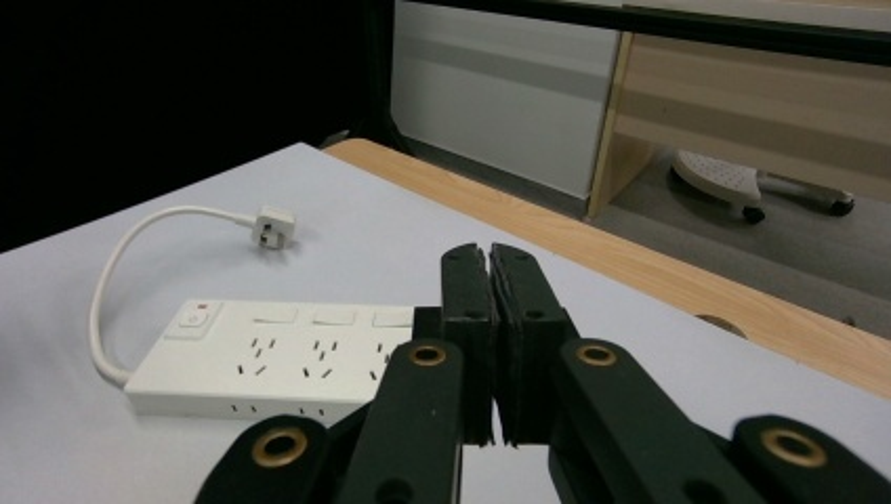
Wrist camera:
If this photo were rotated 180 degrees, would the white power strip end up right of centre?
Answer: yes
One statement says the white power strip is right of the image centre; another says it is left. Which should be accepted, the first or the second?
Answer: the second
